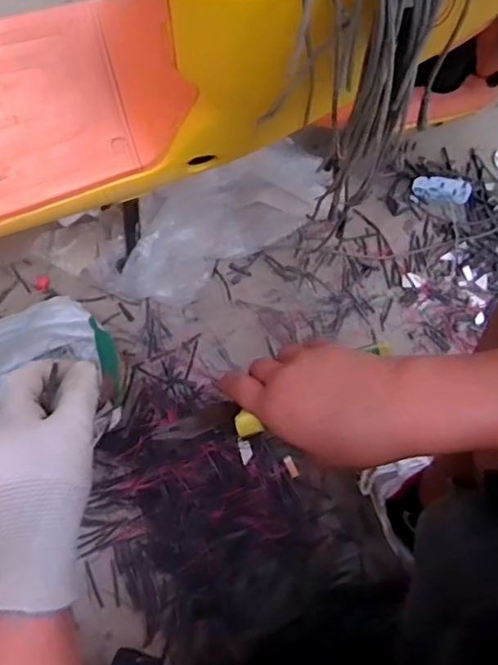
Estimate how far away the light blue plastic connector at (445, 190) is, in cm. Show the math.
Opposite edges: (410, 188), (472, 192)
True span ≈ 10.2 cm
Span in the image = √((472 − 410)² + (192 − 188)²) = 62 px
Focal length ≈ 560 px
Distance = focal length × true span ÷ span in the image = 560 × 10.2 ÷ 62 = 92.1 cm
